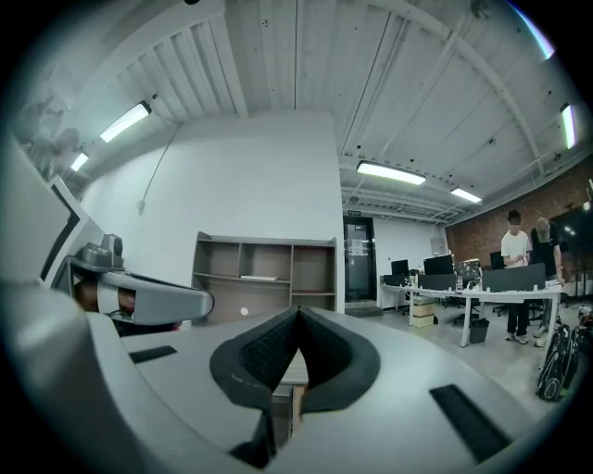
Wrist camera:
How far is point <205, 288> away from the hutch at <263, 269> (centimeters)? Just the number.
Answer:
43.5
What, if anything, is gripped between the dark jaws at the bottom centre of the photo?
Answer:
Nothing visible
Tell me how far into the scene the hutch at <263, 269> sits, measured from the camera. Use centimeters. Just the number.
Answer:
88.2
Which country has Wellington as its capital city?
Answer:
New Zealand
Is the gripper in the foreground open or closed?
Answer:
The tips of its jaws are together or nearly so, so it looks closed, with a gap lower down between them.
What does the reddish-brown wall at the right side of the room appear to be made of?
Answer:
Brick
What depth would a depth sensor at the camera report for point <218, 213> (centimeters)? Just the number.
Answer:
93.7
